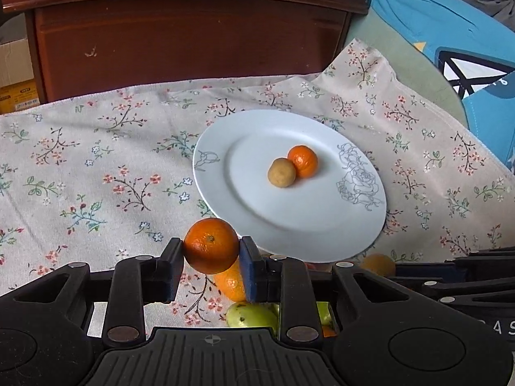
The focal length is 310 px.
Is `depth(the small tan round fruit at (282, 173)) - depth(the tangerine at (211, 245))` negative or positive? Answer: positive
If a sensor reports each object's distance from the lens in meters, which reading would be higher, the tangerine at (211, 245) or the small tan round fruit at (282, 173)? Answer: the small tan round fruit
